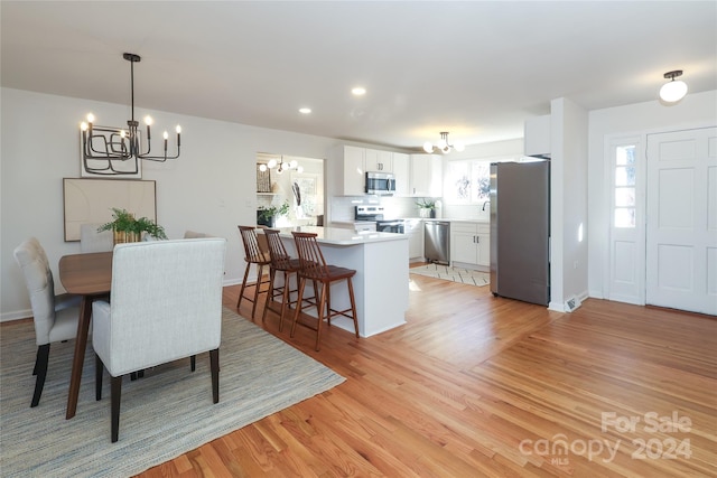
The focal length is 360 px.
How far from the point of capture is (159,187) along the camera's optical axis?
4473 millimetres

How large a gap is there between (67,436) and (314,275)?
1782mm

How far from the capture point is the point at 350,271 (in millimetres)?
3160

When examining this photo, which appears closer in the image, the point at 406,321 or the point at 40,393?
the point at 40,393

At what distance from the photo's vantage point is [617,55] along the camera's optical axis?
2.80 meters

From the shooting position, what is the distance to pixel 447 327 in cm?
348

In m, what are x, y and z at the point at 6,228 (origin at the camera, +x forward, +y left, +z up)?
(3.64, 3.58, 0.10)

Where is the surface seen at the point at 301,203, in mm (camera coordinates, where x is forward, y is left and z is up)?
(8453, 1336, 847)

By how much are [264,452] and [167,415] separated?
2.29ft

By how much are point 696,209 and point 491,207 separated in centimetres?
207

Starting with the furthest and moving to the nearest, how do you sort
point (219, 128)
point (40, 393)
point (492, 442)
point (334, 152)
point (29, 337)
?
point (334, 152), point (219, 128), point (29, 337), point (40, 393), point (492, 442)

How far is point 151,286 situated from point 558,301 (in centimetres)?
401

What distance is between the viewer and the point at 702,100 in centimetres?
377

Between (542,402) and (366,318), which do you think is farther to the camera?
(366,318)

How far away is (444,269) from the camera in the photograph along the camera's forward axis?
21.4 feet

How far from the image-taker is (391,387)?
92.0 inches

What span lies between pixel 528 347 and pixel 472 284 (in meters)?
2.34

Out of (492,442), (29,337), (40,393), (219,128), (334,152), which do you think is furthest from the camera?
(334,152)

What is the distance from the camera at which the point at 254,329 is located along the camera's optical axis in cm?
344

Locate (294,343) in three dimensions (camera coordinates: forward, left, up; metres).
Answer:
(3.11, 0.56, -0.91)

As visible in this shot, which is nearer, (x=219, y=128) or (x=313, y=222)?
(x=219, y=128)

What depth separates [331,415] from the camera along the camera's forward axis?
6.72 feet

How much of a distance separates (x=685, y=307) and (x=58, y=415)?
5.70m
